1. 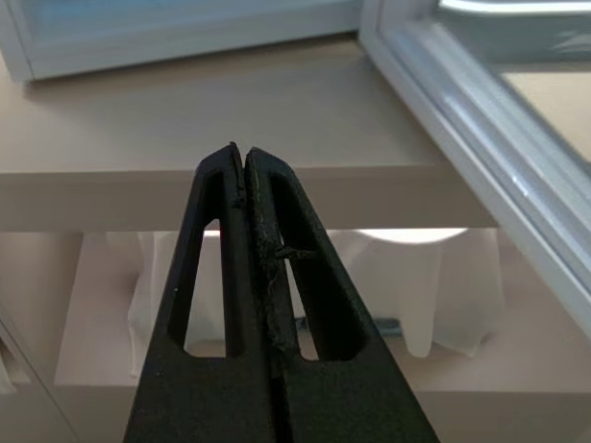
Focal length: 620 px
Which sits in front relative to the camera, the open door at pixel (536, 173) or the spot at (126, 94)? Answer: open door at pixel (536, 173)
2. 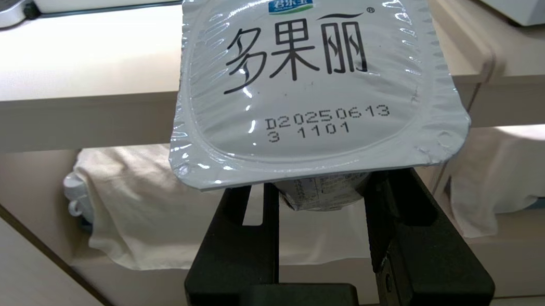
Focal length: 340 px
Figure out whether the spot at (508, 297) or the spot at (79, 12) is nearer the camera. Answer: spot at (79, 12)
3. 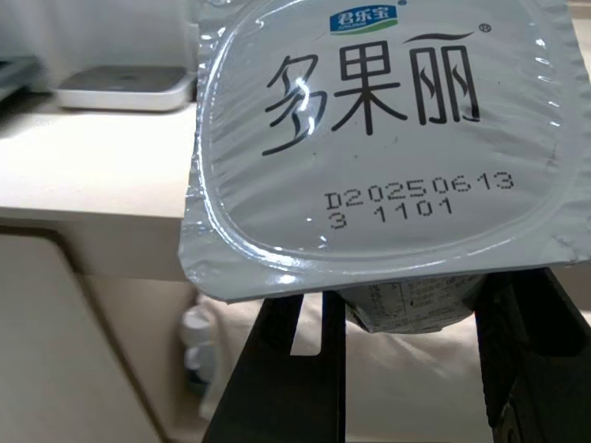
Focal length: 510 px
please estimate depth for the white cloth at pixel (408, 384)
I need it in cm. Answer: 79.3
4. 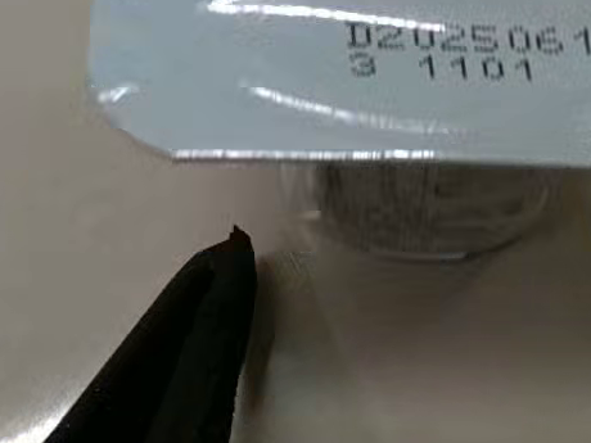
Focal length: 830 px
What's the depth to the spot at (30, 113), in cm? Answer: 14.8
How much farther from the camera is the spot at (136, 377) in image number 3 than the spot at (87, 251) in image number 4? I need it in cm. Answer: 64.8
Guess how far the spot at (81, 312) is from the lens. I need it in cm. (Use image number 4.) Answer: 13.0
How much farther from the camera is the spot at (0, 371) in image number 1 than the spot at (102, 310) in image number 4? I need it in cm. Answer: 78.0
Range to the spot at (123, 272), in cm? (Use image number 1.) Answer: 103.6
